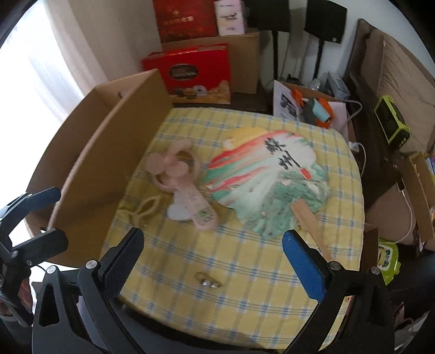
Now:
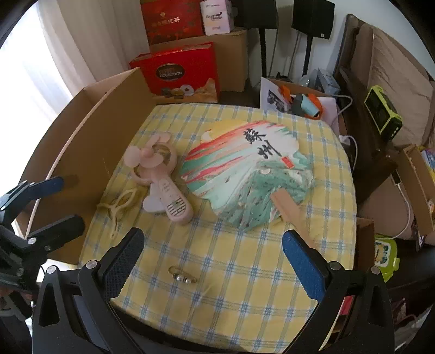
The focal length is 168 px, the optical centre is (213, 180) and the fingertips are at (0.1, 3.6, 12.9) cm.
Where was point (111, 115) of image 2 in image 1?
[131, 119]
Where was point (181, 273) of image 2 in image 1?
[207, 279]
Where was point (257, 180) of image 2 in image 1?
[279, 191]
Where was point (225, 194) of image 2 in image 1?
[249, 203]
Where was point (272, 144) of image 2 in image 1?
[292, 155]
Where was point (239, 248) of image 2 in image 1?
[262, 255]
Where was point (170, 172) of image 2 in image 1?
[194, 180]
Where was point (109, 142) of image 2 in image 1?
[128, 147]
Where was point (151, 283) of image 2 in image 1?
[177, 288]
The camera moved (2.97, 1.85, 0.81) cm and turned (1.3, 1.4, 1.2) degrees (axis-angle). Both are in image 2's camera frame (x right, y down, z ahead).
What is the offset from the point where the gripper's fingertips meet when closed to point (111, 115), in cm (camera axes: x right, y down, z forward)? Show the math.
Match in image 1: (131, 119)
Lens distortion: too large to triangulate
Depth by eye ≈ 24.0 cm
Right of the camera ≈ -18.0 cm
Down from the camera ≈ -11.5 cm
Offset = (right, down, depth) - fingertips = (-18.0, -11.5, 24.0) - (0.1, 3.6, 12.9) = (-18.1, -15.1, 11.1) cm
Would the fingertips close on that exact spot? no
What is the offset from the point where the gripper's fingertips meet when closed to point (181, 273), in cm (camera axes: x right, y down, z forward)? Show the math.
Match in image 1: (207, 279)
Lens distortion: too large to triangulate
Depth by eye ≈ 18.1 cm
Right of the camera ≈ -3.9 cm
Down from the camera ≈ 11.4 cm
Offset = (right, down, depth) - fingertips = (-3.9, 11.4, 18.1) - (0.1, 3.6, 12.9) = (-4.0, 7.8, 5.2) cm
Would the fingertips close on that exact spot? no
